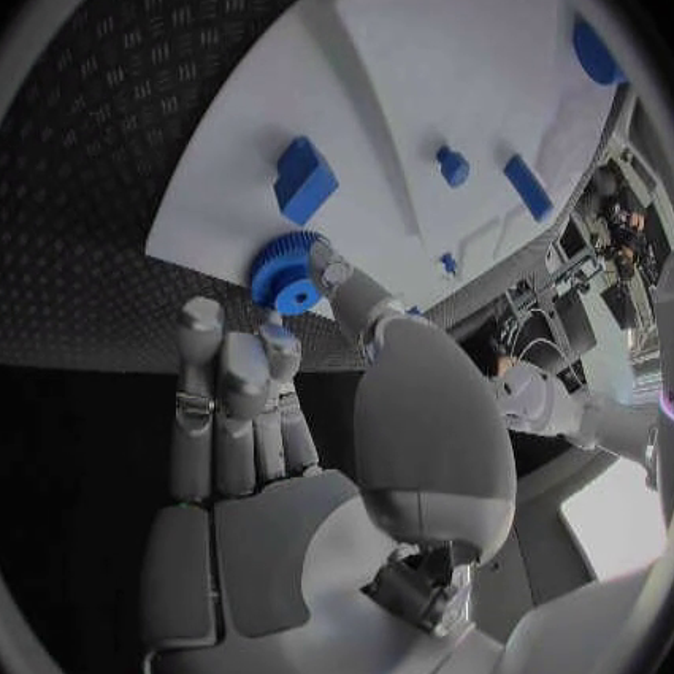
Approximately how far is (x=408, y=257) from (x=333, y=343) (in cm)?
17.5

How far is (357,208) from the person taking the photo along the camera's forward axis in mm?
121

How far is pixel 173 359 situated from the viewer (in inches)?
6.72

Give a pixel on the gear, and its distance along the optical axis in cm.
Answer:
(286,276), 12.0 cm

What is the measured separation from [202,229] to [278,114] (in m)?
0.057

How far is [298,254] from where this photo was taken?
0.116 meters

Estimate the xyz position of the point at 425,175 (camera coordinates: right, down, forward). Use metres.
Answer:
(0.048, -0.070, 0.098)

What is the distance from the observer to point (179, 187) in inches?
2.64

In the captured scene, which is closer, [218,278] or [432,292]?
[218,278]

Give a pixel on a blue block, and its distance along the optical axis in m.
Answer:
(303,178), 0.067 m

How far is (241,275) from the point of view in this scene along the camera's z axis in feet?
0.420

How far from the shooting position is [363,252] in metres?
0.161

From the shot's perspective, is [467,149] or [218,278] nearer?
[467,149]

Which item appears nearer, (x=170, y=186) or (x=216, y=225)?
(x=170, y=186)

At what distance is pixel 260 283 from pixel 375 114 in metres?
0.094

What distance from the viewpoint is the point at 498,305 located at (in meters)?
1.164

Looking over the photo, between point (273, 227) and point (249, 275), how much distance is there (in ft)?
0.117

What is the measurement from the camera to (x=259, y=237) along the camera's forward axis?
0.361 ft

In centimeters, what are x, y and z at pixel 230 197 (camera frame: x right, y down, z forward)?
(-4.8, -5.2, 8.3)
